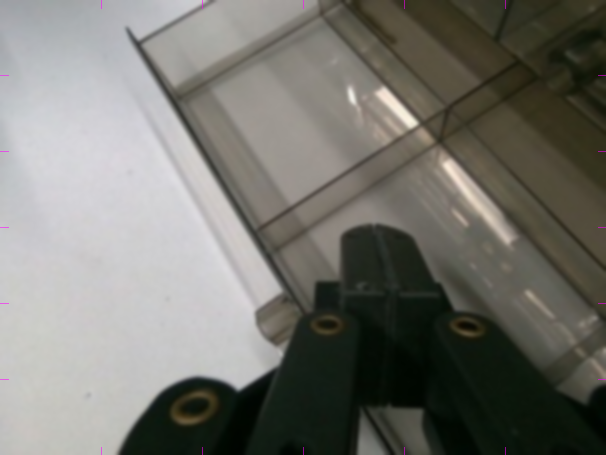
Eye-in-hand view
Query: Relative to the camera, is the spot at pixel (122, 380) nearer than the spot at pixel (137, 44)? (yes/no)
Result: yes
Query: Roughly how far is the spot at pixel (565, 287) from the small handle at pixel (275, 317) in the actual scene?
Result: 84 mm
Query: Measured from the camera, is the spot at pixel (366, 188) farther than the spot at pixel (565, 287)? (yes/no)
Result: yes
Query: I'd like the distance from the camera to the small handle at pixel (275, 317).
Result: 123 mm
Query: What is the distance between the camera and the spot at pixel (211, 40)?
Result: 170 mm
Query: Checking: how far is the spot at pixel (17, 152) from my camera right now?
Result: 164 mm
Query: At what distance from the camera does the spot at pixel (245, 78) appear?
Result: 160 mm
